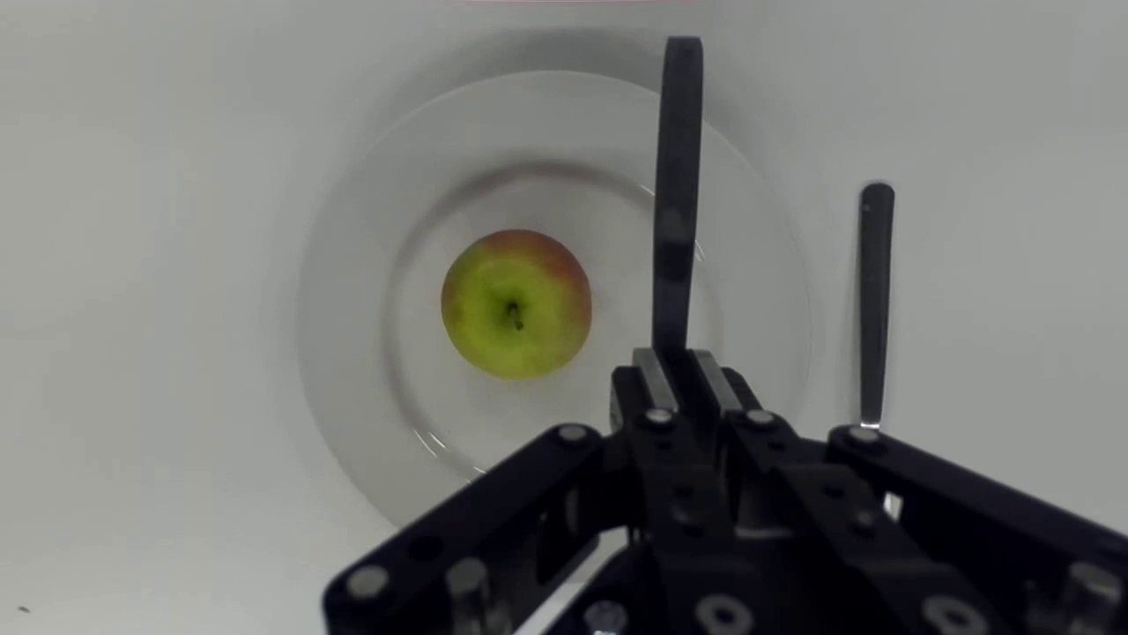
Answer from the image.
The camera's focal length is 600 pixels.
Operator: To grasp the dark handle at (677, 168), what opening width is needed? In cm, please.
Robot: Probably around 1.2 cm.
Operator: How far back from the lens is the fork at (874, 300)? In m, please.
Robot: Somewhere near 0.304 m.
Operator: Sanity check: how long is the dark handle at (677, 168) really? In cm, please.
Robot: It measures roughly 8.4 cm.
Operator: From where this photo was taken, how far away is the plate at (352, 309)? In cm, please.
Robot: Roughly 31.1 cm.
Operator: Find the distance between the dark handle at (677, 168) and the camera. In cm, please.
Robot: That's 16.3 cm.
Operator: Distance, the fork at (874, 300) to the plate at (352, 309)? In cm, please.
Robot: I get 26.5 cm.
